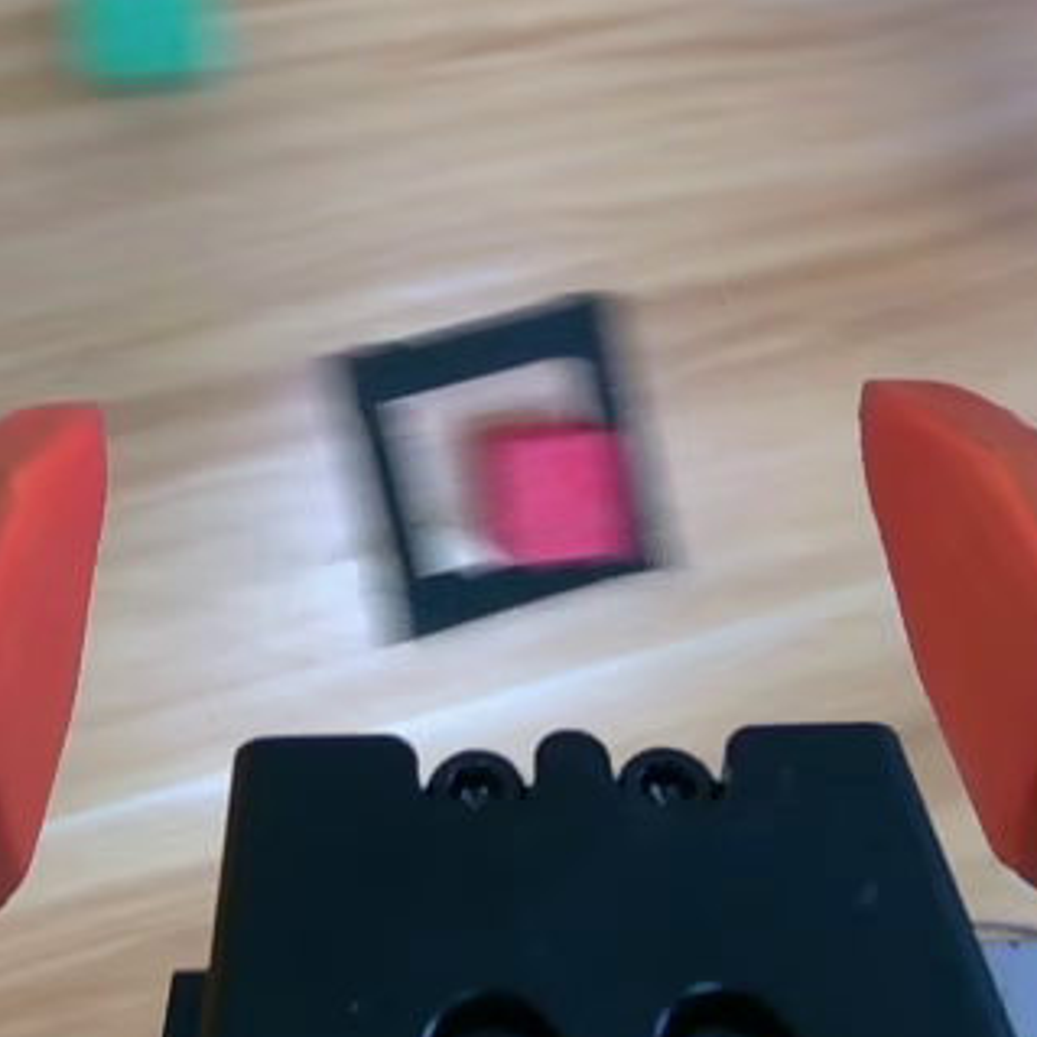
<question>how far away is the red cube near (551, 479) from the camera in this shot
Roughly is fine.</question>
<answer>The camera is 43 cm from the red cube near (551, 479).</answer>
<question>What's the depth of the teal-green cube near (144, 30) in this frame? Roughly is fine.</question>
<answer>It's about 38 cm away.</answer>
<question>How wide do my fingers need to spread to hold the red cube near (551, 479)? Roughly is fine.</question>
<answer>Around 5 cm, I'd say.</answer>
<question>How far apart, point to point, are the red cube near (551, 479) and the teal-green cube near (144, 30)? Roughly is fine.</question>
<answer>Somewhere around 19 cm.</answer>
